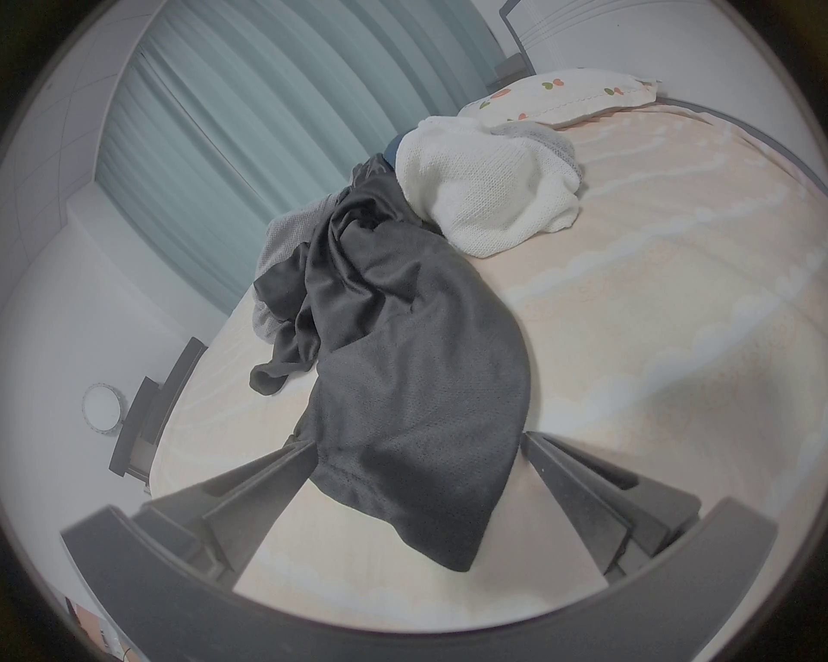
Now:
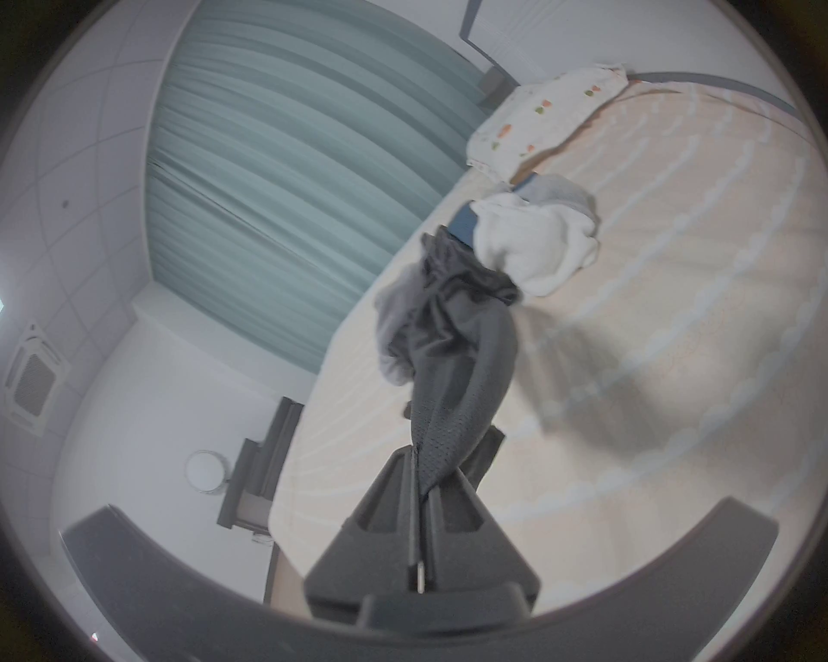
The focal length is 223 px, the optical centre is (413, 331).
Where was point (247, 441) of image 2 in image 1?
[147, 380]
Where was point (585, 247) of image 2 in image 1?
[559, 205]
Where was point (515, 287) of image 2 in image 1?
[440, 233]
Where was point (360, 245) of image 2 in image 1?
[311, 187]
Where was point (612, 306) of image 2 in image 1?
[589, 289]
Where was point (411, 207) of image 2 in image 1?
hidden
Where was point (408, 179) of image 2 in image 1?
[385, 132]
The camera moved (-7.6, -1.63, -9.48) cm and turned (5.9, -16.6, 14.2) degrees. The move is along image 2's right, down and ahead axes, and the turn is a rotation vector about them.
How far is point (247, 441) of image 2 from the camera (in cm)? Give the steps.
Same point in image 1: (147, 380)
Lens distortion: too large to triangulate
Estimated depth ≈ 193.2 cm
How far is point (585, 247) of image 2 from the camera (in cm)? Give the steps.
Same point in image 1: (559, 205)
Lens distortion: too large to triangulate
Estimated depth ≈ 20.6 cm
